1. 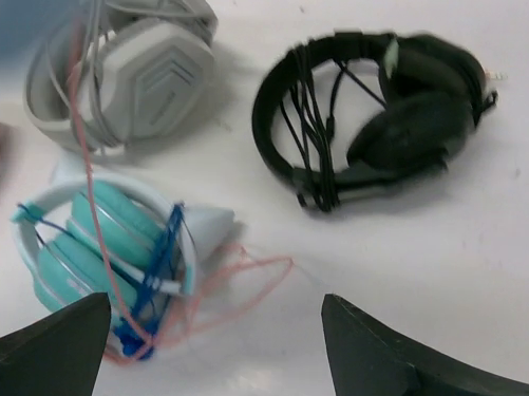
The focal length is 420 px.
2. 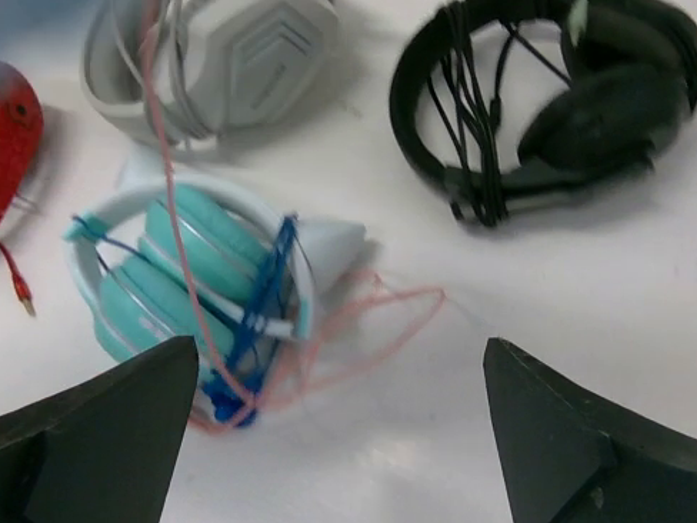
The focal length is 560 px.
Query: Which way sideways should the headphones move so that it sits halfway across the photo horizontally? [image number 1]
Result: left
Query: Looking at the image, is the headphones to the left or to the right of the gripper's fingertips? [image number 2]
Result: right
